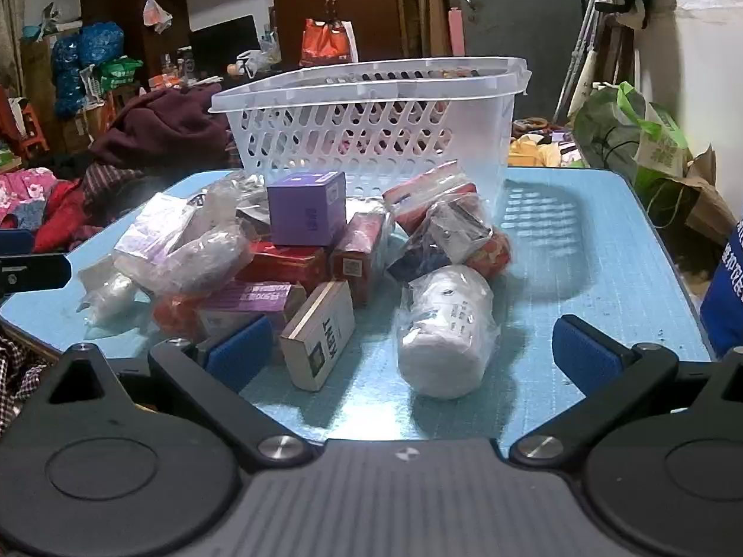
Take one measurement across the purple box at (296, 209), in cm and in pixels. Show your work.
Actual size ≈ 4.8 cm
Edges: (269, 210), (345, 208)
Size in pixels = sqrt((345 - 269)^2 + (210 - 208)^2) = 76 px
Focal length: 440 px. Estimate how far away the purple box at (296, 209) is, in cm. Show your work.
Distance = focal length * actual size / size in pixels = 440 * 4.8 / 76 = 27.8 cm
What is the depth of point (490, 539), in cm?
4.0
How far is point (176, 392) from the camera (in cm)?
6.9
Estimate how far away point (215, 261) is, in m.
0.229
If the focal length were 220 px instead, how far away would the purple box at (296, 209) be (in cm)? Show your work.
Distance = focal length * actual size / size in pixels = 220 * 4.8 / 76 = 13.9 cm
